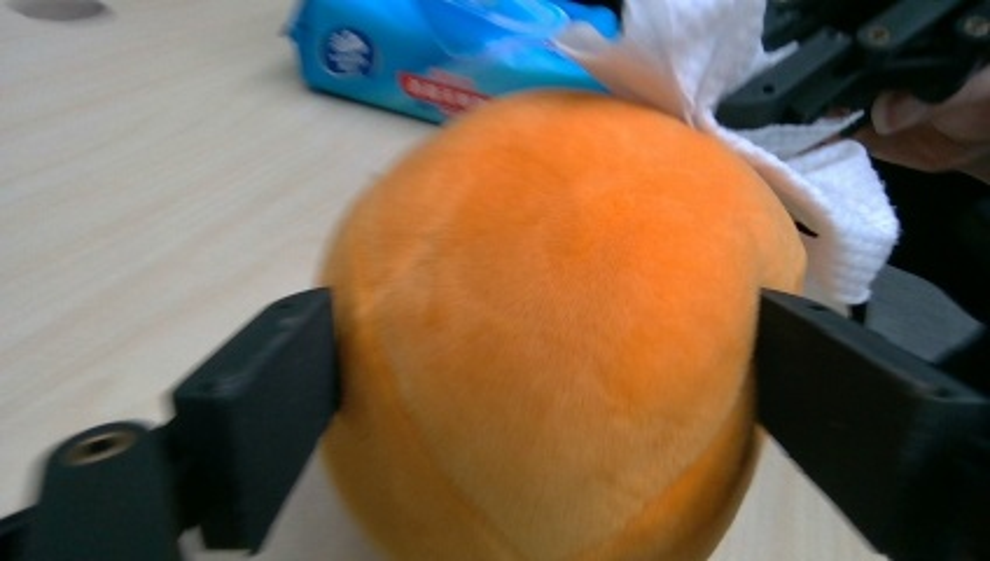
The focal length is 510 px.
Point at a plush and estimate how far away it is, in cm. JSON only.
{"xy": [554, 255], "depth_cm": 8.1}
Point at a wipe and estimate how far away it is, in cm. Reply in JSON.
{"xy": [685, 54], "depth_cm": 11.0}
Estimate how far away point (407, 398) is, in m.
0.079
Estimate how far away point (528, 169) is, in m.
0.089
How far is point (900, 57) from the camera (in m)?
0.136
